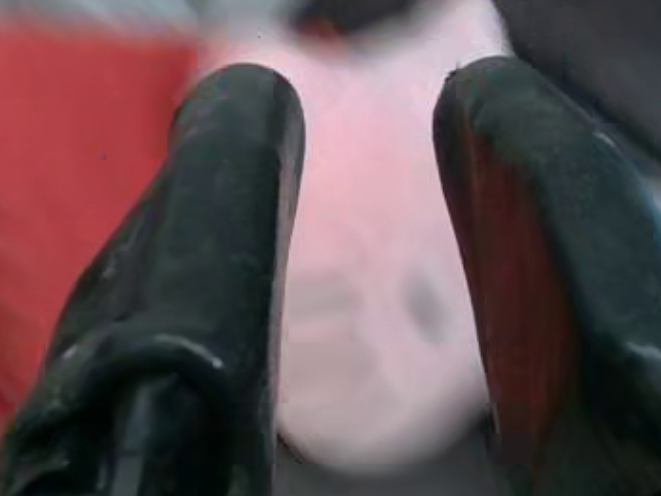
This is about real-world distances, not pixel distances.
distance from the spot at 458,90 to the spot at 325,325: 636mm.
depth separation the spot at 445,168 to the spot at 325,325: 624mm.
depth order the spot at 658,33 vs the spot at 642,211 - farther: The spot at 658,33.
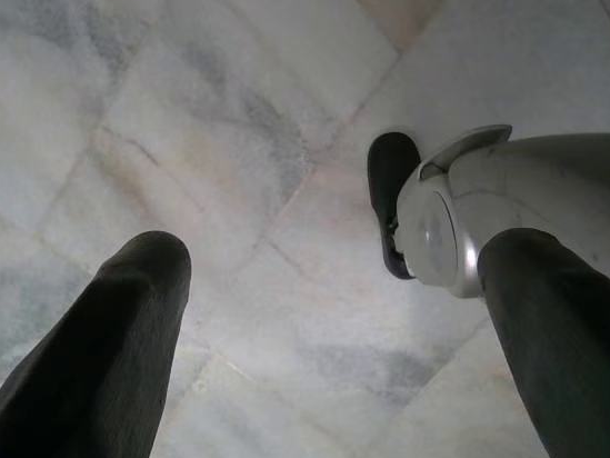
distance from the spot at 168,39 to the spot at 570,261: 593mm.
depth separation the spot at 570,261 to the spot at 86,131: 524mm.
